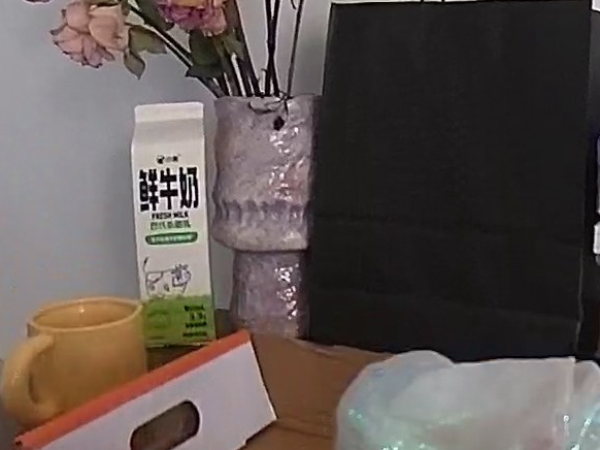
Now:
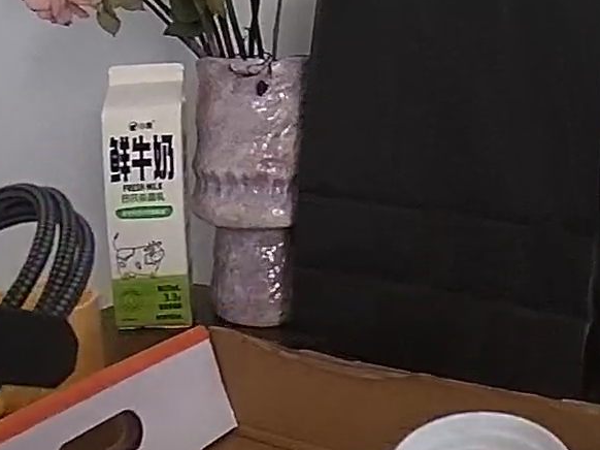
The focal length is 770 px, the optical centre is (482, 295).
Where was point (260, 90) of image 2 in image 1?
[277, 125]
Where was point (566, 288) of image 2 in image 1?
[558, 291]
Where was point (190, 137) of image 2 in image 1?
[210, 170]
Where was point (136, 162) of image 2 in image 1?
[164, 192]
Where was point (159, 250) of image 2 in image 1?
[185, 272]
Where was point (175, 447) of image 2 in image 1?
[225, 436]
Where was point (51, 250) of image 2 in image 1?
moved
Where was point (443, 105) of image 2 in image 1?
[444, 135]
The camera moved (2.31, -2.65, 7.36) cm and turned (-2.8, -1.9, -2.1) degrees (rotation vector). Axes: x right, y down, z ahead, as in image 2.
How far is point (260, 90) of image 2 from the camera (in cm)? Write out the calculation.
Match in image 1: (277, 125)
Lens distortion: too large to triangulate
Depth ≈ 60.0 cm
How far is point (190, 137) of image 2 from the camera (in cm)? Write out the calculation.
Match in image 1: (210, 170)
Lens distortion: too large to triangulate
Depth ≈ 63.6 cm
